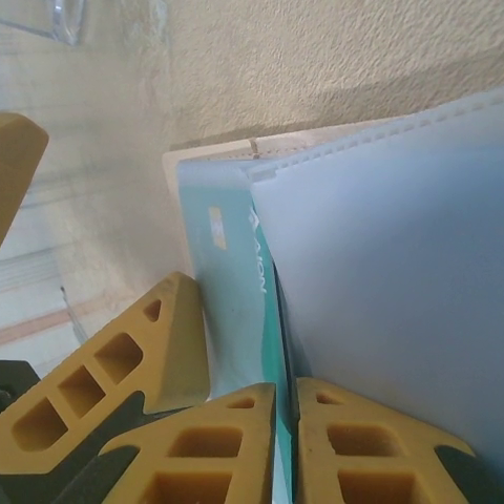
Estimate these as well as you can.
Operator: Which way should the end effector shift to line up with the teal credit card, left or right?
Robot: left
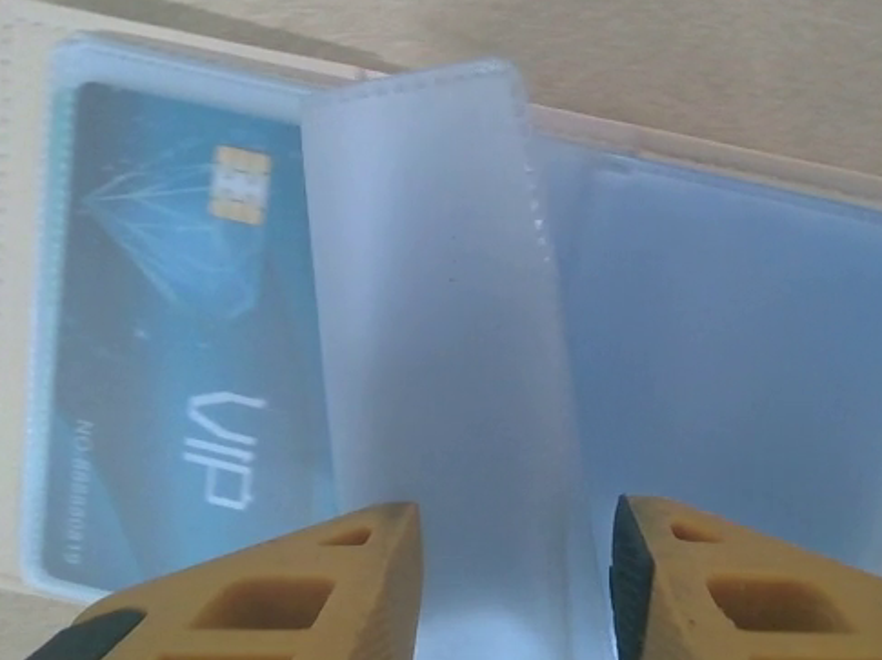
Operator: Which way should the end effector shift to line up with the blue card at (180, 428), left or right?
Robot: left
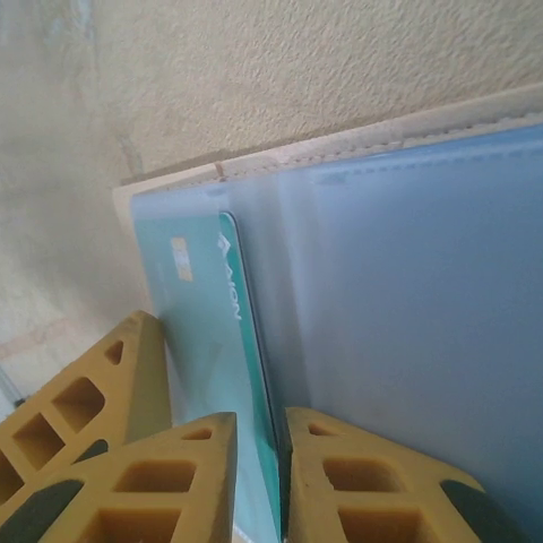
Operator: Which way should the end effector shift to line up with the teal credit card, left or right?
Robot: left
